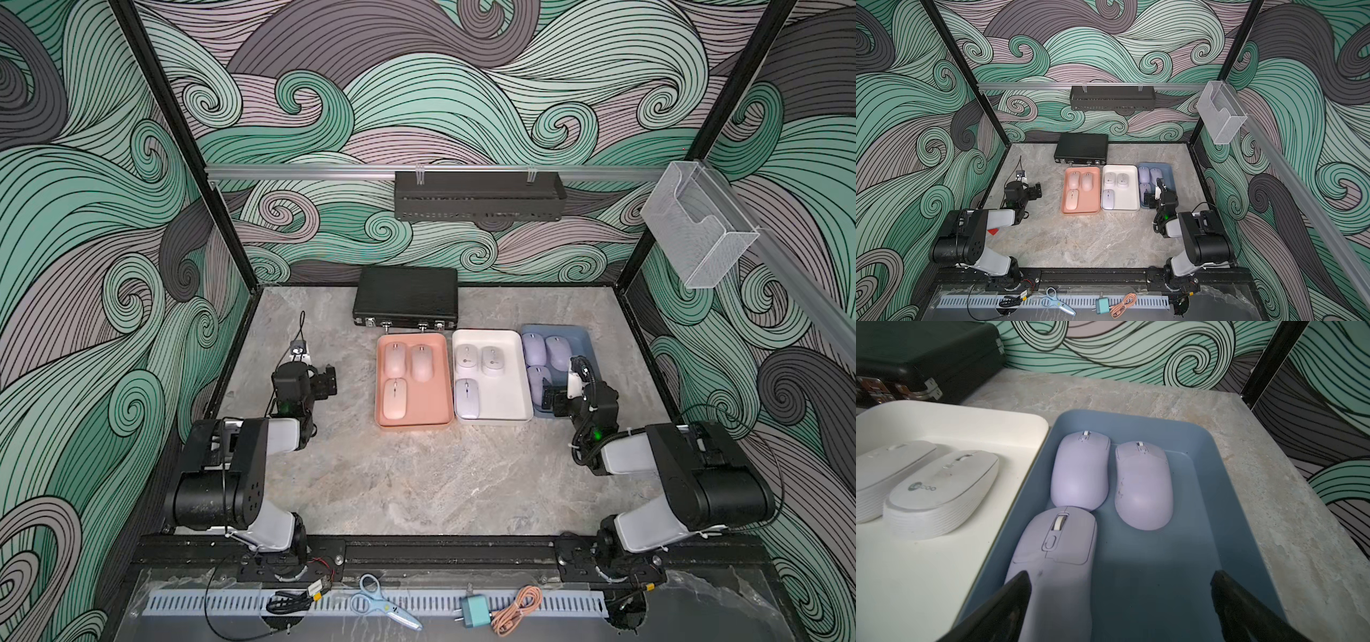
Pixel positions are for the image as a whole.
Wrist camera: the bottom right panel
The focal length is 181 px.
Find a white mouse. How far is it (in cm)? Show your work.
Location: (939, 492)
Edge pixels: (927, 466), (963, 523)
Span in pixels = √((963 − 927)² + (523 − 466)²) = 67 px
Physical span ≈ 5.8 cm
Depth = focal length × physical span ÷ span in pixels = 181 × 5.8 ÷ 67 = 15.7 cm
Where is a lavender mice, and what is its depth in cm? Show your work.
Location: (1082, 470)
Edge pixels: (1053, 465), (1107, 473)
Span in pixels = √((1107 − 1053)² + (473 − 465)²) = 55 px
Physical span ≈ 5.5 cm
Depth = focal length × physical span ÷ span in pixels = 181 × 5.5 ÷ 55 = 18.1 cm
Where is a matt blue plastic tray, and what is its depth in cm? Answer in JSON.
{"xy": [1161, 570], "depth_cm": 15.9}
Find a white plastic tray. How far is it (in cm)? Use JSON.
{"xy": [925, 570], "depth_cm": 13.9}
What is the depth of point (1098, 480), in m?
0.181
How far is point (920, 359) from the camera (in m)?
0.222
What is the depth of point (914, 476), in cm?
15.4
